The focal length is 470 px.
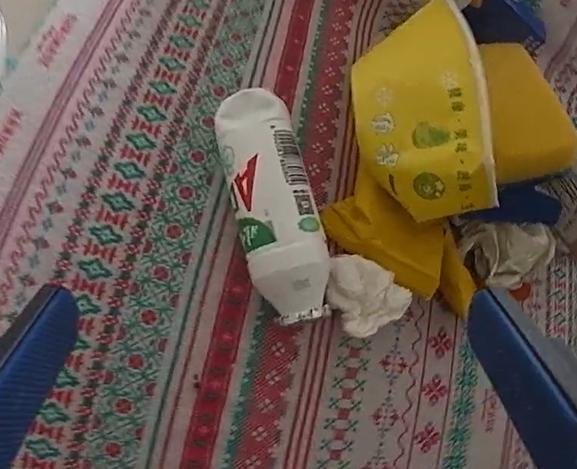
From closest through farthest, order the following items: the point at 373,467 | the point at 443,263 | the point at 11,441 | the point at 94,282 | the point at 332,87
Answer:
the point at 11,441 < the point at 94,282 < the point at 373,467 < the point at 443,263 < the point at 332,87

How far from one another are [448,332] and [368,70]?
0.500 ft

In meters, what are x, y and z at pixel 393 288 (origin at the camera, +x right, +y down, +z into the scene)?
(0.052, 0.027, 0.228)

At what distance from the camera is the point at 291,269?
0.198 metres

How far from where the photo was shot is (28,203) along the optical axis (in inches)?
7.44

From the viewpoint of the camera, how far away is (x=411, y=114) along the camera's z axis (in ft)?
0.703

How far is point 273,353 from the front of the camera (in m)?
0.213

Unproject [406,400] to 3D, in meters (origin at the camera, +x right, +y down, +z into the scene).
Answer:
(0.061, 0.089, 0.231)

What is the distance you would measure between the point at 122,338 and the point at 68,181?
76 mm

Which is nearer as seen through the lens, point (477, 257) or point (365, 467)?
point (365, 467)

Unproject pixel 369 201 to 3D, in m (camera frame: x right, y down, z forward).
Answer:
(0.041, -0.016, 0.232)

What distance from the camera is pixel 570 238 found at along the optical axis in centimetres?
26.9

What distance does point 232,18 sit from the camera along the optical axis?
26.1 cm

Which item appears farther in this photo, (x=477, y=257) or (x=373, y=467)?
(x=477, y=257)

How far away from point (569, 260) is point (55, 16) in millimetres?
384

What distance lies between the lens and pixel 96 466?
0.170m

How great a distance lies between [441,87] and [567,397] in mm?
173

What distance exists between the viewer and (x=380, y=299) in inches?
8.89

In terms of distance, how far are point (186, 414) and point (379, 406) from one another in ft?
0.314

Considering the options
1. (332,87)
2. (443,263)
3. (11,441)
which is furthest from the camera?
(332,87)

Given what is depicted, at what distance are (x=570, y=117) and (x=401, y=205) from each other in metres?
0.183

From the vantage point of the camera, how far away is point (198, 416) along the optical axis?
0.633 ft
